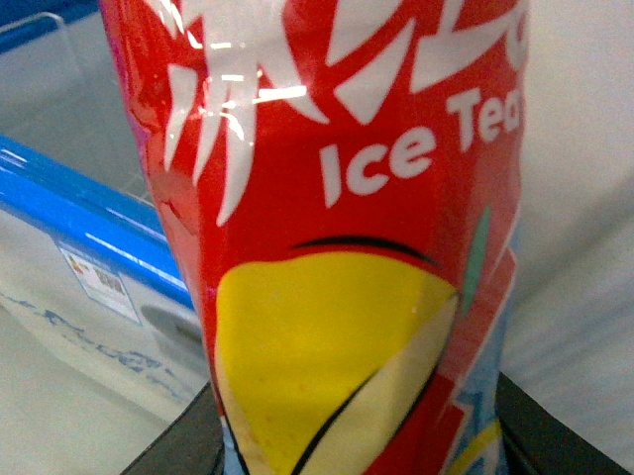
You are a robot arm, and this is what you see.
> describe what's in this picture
A shiny red package with yellow and white graphics fills the middle of the view between dark gripper fingers, with a pale blue-edged case or container behind it on the left.
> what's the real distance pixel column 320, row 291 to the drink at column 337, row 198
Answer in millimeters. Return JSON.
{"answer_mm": 15}
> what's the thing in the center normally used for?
It's packaging that normally holds iced tea.
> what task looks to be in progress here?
Gripping or picking up a packaged item
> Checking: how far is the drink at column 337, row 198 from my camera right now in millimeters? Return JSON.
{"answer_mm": 60}
